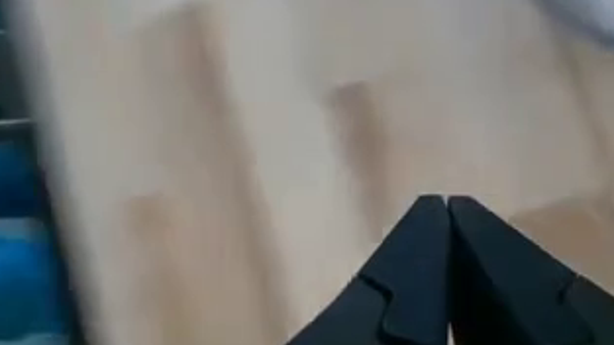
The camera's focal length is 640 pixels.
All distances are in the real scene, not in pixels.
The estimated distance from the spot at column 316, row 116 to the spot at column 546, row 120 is 9 centimetres.
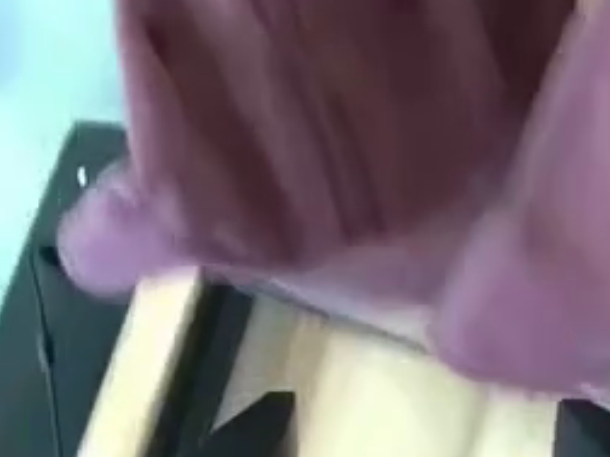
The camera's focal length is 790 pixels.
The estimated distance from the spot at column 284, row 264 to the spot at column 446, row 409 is 15 centimetres.
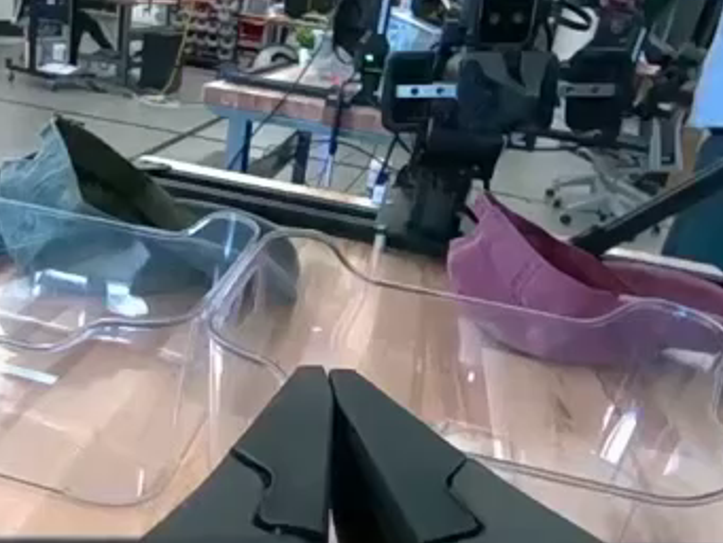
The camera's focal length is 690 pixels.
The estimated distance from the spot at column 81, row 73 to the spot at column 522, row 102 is 492 centimetres.
